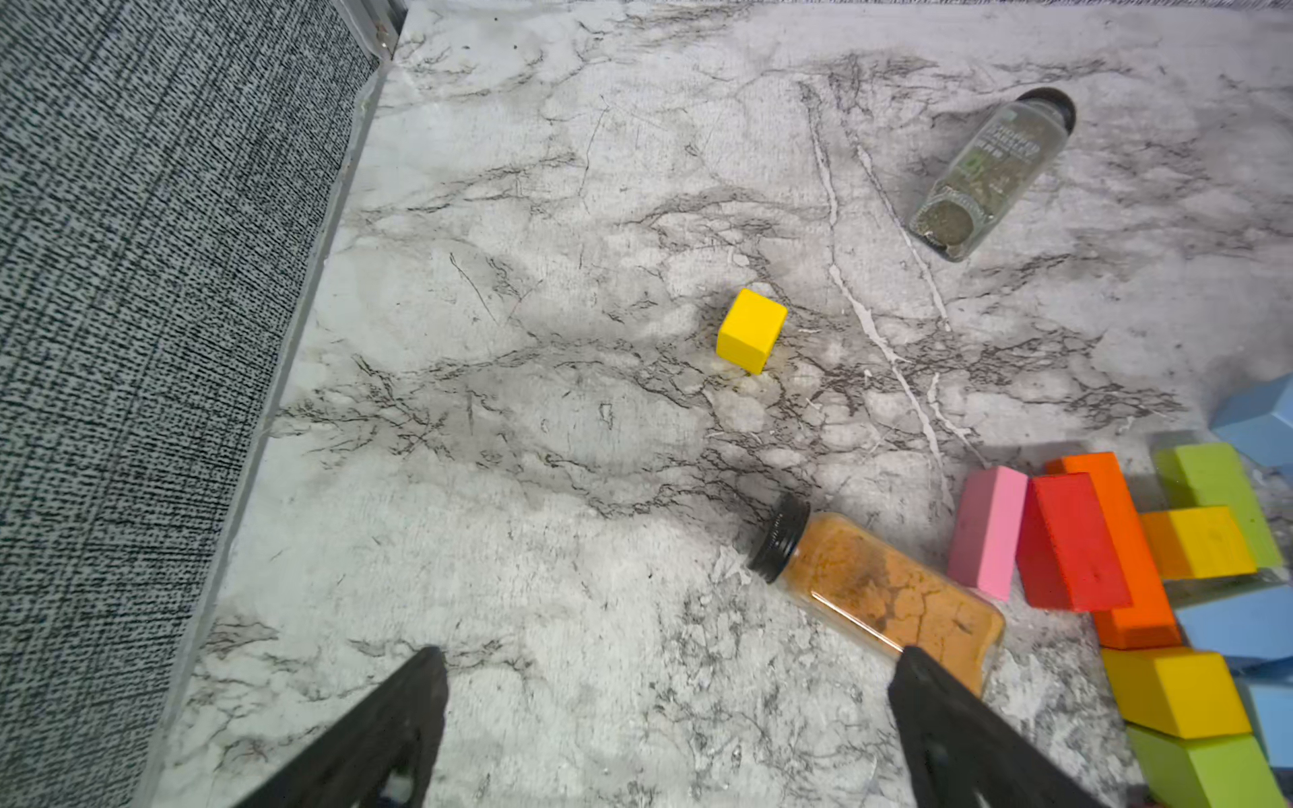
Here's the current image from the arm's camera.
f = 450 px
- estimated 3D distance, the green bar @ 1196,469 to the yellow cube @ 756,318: 9.3 inches.
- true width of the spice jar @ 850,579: 1.6 inches.
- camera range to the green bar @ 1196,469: 9.1 inches.
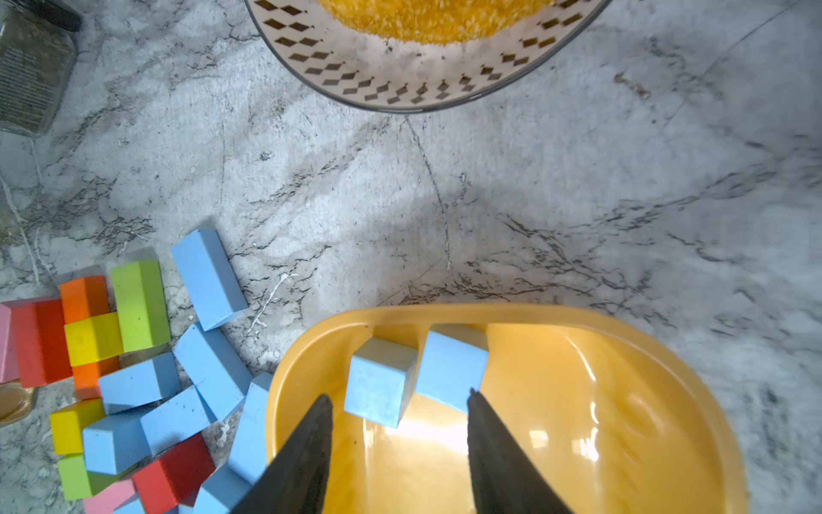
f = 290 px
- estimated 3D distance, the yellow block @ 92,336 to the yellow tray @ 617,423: 13.1 inches.
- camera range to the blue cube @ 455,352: 5.4 inches.
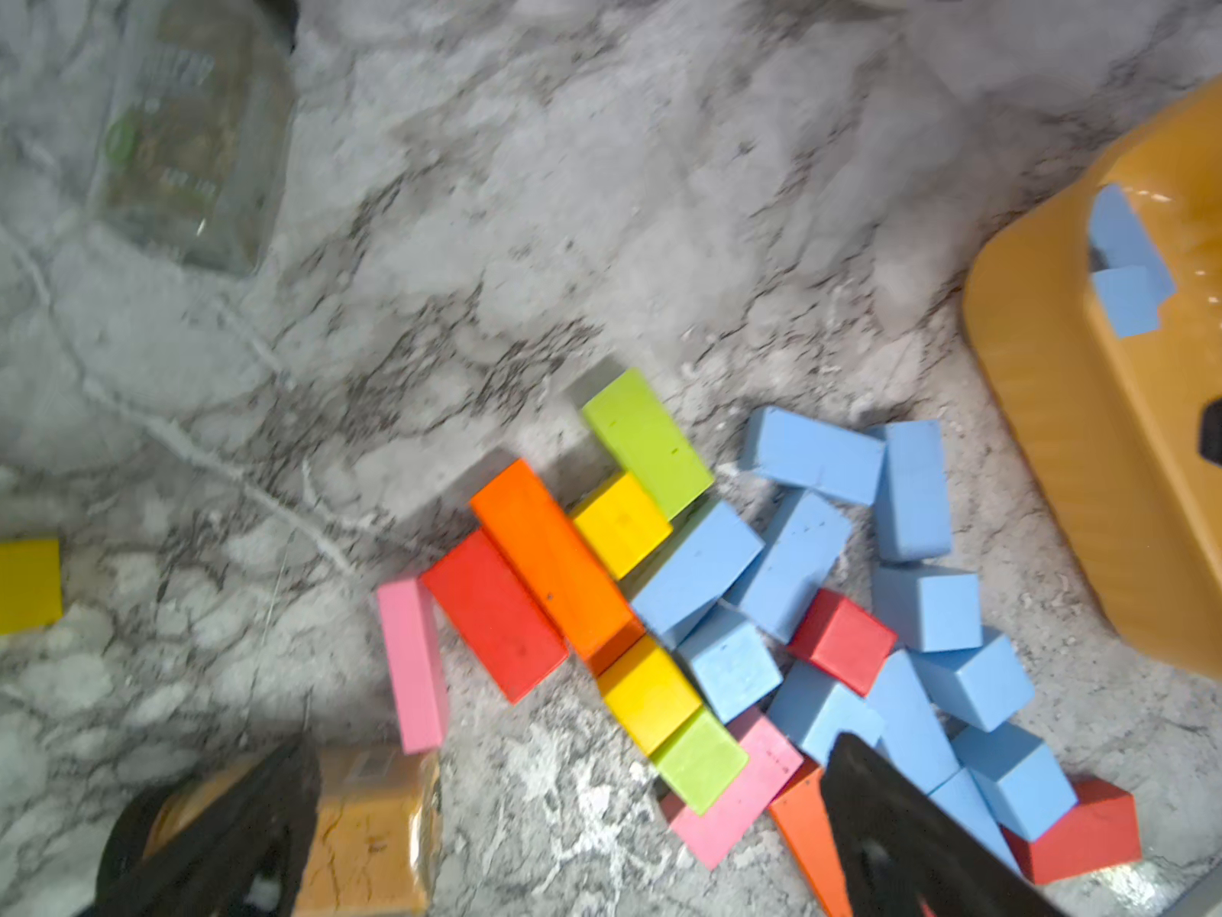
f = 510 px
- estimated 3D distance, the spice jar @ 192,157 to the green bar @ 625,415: 6.9 inches.
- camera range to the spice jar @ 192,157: 6.8 inches.
